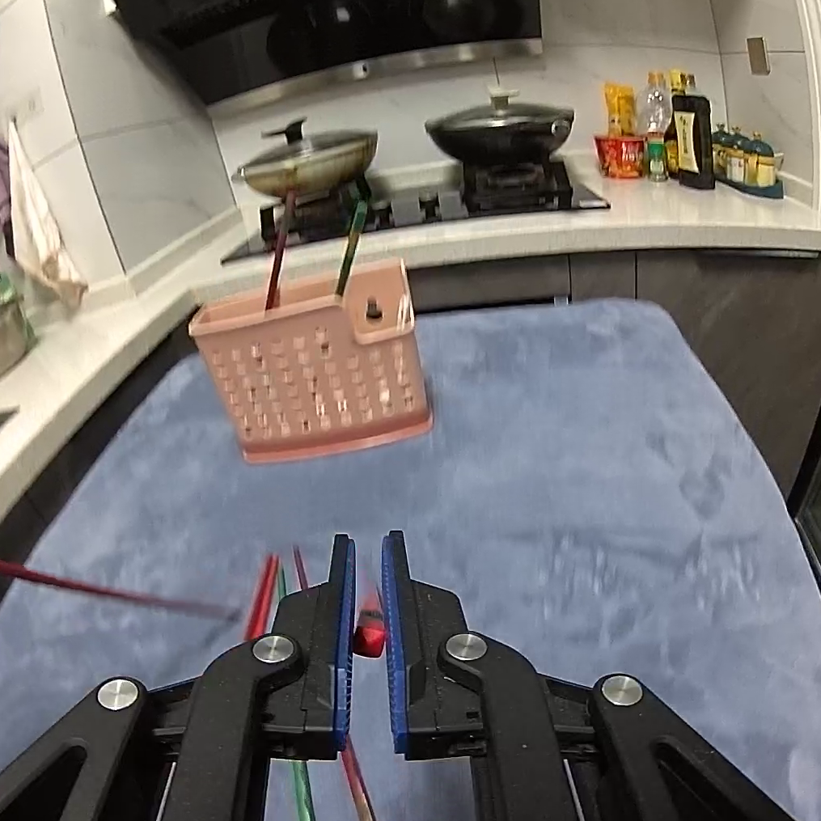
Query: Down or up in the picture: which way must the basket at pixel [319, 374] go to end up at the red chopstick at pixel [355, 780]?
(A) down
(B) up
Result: A
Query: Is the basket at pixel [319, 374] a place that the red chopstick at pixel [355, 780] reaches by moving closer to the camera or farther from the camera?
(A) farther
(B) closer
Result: A
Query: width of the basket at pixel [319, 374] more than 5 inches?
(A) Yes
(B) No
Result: A
